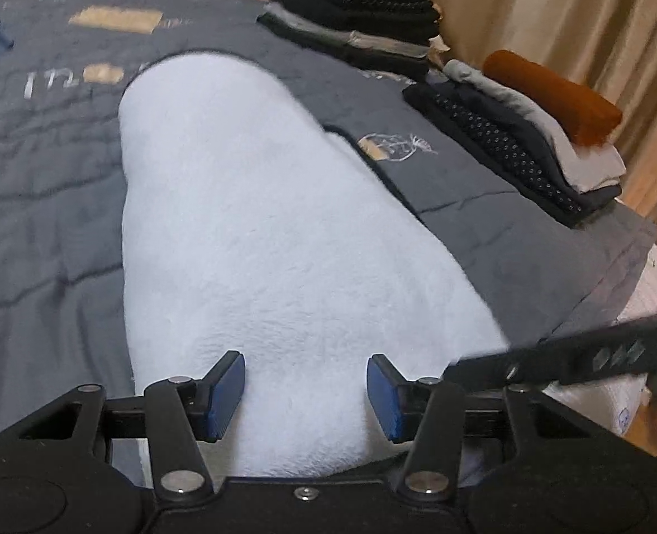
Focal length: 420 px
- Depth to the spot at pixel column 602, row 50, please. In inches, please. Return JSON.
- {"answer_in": 42.6}
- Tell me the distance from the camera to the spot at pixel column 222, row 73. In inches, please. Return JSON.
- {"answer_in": 11.2}
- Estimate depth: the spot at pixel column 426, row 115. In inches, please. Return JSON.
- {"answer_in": 25.1}
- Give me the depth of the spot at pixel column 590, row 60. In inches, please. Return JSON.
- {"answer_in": 44.0}
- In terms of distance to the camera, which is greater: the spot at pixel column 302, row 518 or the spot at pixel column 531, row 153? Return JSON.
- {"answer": "spot at pixel column 531, row 153"}
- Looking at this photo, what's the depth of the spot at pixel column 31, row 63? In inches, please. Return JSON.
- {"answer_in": 16.6}
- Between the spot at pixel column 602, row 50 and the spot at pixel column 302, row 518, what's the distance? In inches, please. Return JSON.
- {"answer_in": 63.8}
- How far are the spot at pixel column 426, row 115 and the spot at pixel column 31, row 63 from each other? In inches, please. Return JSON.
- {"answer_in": 24.1}
